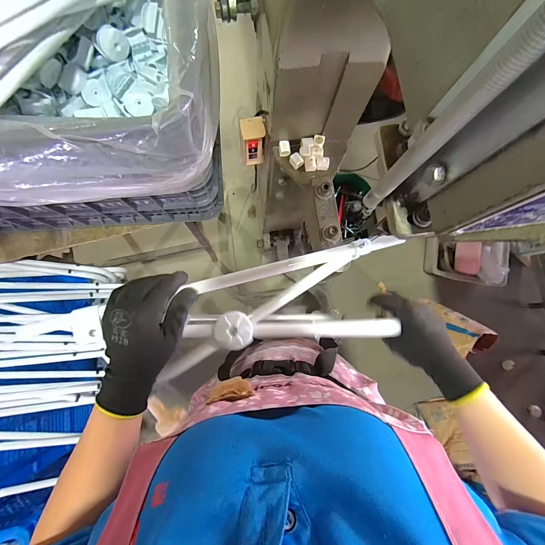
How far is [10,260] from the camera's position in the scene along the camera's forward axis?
0.728 metres

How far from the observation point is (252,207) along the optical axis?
1380 millimetres

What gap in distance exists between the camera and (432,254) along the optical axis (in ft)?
4.698

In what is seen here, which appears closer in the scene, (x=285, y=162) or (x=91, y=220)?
(x=285, y=162)

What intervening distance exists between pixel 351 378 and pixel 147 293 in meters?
0.333

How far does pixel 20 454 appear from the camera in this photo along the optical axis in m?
0.850

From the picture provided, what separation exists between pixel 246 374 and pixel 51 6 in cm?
61.4

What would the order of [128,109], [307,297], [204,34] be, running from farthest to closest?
1. [307,297]
2. [128,109]
3. [204,34]

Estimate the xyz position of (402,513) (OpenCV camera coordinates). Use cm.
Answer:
(7.4, 13.8, 16.2)

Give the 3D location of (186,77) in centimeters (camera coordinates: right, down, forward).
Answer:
(-11.1, -25.2, 36.7)

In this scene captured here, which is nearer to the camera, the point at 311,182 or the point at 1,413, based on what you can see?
the point at 311,182

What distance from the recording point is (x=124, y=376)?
306 mm

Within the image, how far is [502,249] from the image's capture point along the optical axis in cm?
141.7

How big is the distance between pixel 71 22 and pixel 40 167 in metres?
0.251

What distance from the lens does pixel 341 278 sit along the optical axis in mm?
1455

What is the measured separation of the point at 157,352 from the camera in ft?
1.059

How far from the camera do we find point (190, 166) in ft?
1.577

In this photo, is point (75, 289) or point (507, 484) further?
point (75, 289)

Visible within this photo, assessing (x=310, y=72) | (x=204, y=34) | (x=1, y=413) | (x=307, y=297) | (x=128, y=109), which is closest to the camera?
(x=310, y=72)

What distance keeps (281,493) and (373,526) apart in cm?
5.2

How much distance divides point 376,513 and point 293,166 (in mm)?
520

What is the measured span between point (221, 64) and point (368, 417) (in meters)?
1.690

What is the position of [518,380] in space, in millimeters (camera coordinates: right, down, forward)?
(1276, 561, 1471)
